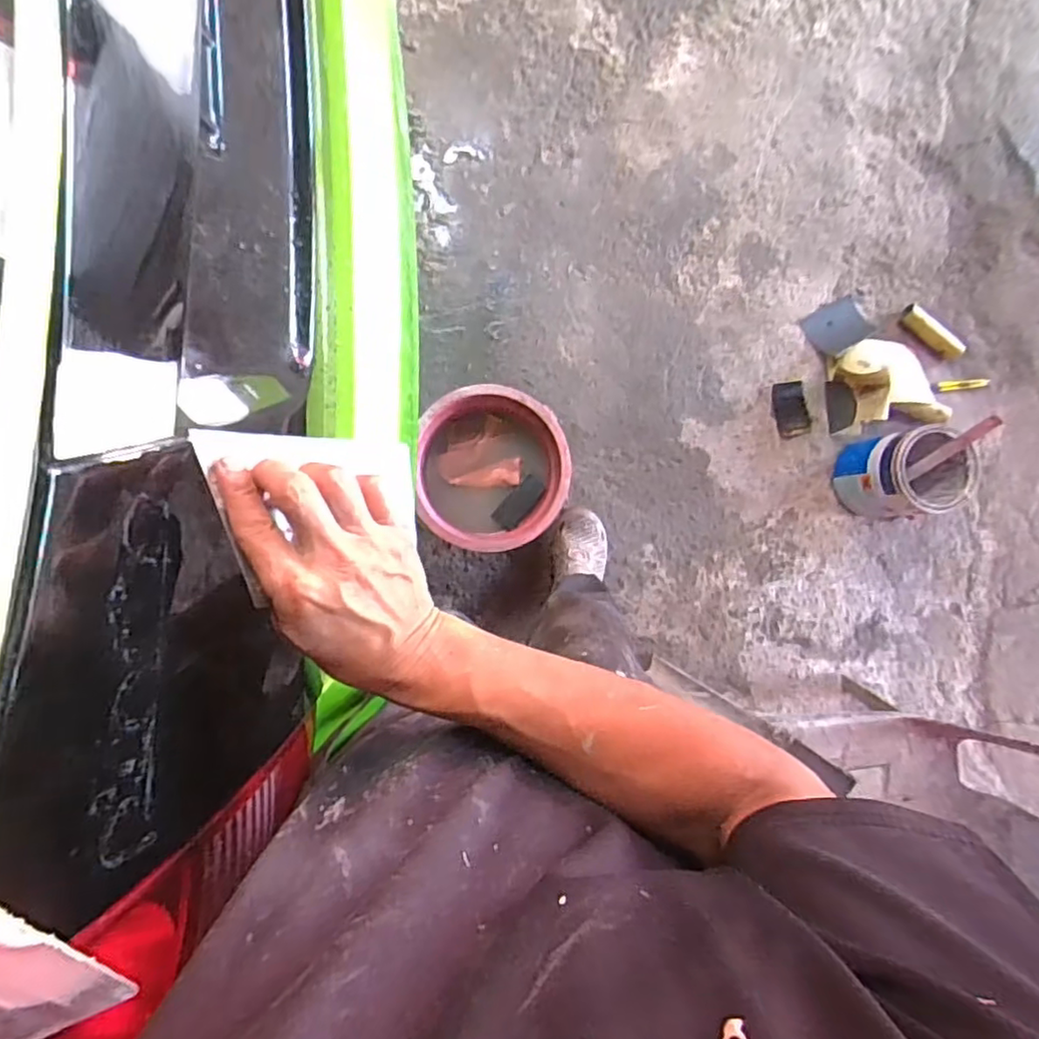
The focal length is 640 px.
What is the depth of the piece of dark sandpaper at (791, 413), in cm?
136.2
